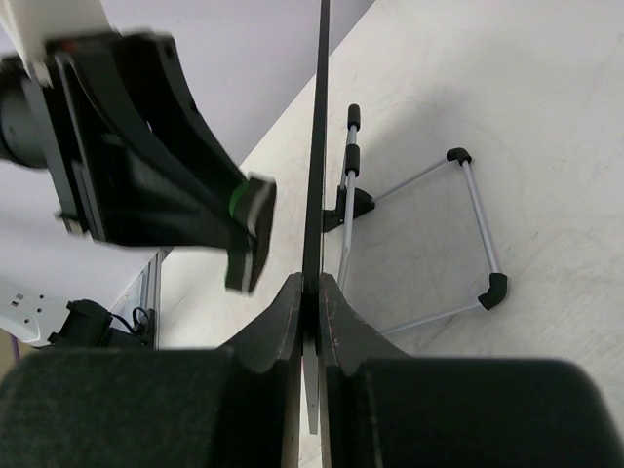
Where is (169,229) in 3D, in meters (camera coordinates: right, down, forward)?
(-0.080, -0.005, 0.210)

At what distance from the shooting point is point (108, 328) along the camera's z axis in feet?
1.903

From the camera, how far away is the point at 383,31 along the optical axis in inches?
24.13

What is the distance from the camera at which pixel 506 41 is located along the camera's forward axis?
38.0 cm

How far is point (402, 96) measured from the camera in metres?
0.468

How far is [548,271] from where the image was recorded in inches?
9.32

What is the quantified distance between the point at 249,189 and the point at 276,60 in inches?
24.91

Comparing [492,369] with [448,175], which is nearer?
[492,369]

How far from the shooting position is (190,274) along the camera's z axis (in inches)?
26.18

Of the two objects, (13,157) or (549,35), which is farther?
(549,35)

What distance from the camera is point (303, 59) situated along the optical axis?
2.506ft

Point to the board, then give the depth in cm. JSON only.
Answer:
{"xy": [321, 146], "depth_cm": 16.0}

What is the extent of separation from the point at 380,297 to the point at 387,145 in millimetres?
193

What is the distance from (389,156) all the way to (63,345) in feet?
1.613

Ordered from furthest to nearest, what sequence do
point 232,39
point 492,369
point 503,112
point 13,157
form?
point 232,39 > point 503,112 > point 13,157 > point 492,369

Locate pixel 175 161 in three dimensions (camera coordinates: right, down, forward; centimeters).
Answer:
(-7.0, -3.9, 19.2)

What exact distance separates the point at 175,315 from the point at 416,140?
18.23 inches

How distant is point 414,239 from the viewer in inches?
13.02
